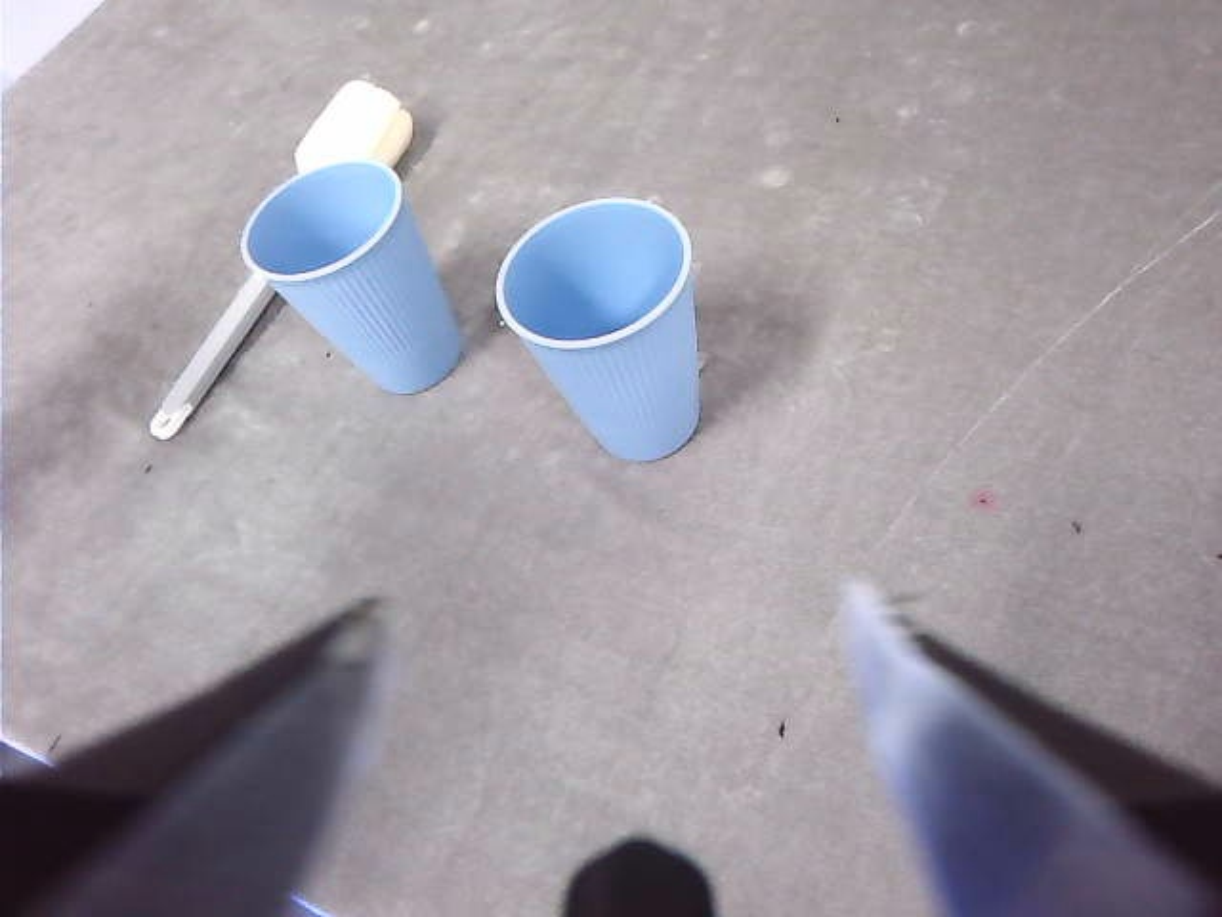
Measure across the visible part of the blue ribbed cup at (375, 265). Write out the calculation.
Actual size ≈ 7.2 cm
Endpoints: (317, 328), (415, 223)
Size in the image = √((415 − 317)² + (328 − 223)²) = 144 px
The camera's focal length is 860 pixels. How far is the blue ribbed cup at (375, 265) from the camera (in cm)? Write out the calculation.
Depth = focal length × actual size ÷ size in the image = 860 × 7.2 ÷ 144 = 43.0 cm
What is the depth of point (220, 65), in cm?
74.6
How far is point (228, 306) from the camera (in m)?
0.568
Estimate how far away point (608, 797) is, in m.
0.345
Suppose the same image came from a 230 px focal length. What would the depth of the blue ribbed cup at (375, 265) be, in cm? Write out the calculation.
Depth = focal length × actual size ÷ size in the image = 230 × 7.2 ÷ 144 = 11.5 cm
